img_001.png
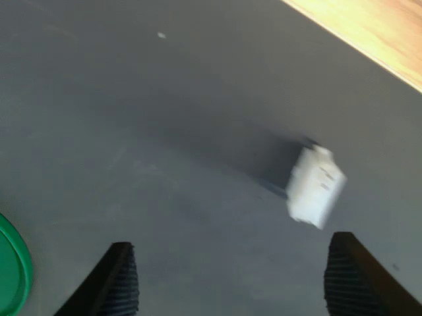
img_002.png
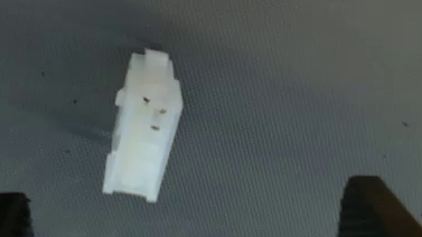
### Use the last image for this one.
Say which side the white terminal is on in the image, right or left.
left

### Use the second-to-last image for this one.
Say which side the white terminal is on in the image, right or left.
right

